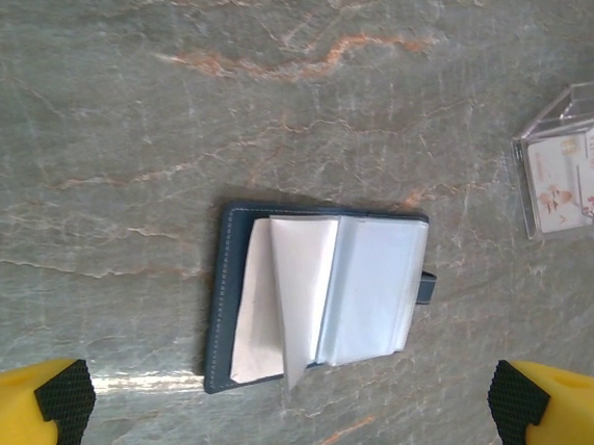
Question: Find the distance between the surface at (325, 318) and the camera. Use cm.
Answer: 25.0 cm

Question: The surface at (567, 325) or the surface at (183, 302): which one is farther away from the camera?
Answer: the surface at (567, 325)

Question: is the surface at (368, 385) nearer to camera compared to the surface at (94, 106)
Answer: no

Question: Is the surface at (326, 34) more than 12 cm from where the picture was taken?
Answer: yes

